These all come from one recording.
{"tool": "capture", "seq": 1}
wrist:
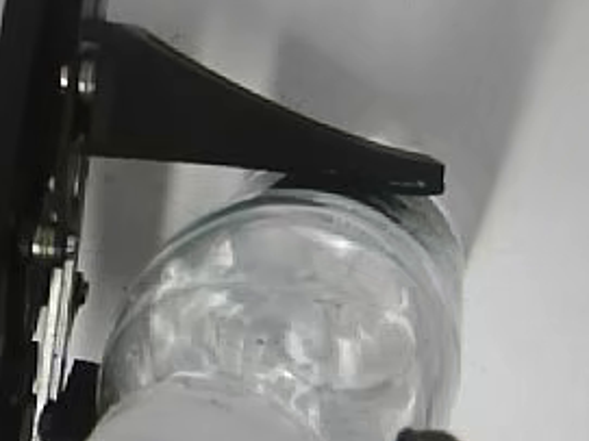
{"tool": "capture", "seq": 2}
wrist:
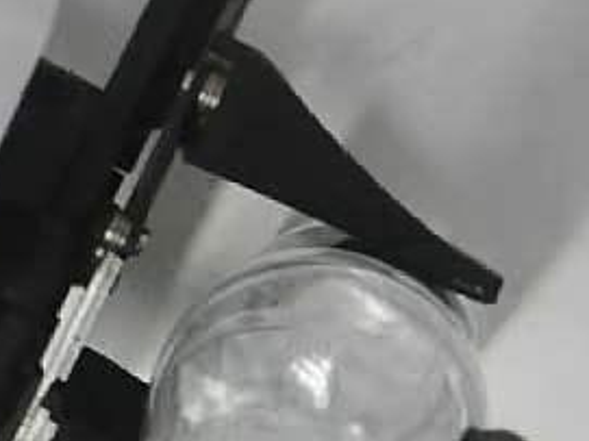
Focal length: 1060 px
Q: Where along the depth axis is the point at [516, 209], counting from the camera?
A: roughly 0.278m
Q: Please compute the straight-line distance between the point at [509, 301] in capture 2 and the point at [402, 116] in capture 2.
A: roughly 0.055m
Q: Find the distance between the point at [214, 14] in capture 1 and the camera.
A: roughly 0.277m
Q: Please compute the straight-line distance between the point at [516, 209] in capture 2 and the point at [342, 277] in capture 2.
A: roughly 0.102m
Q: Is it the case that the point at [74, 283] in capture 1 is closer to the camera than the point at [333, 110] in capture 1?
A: yes
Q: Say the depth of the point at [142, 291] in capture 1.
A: roughly 0.176m
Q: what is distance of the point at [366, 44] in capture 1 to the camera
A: roughly 0.272m
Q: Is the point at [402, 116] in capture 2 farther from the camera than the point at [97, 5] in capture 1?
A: yes
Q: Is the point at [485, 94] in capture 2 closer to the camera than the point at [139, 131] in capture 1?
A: no
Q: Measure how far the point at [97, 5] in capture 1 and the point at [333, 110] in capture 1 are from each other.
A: roughly 0.080m
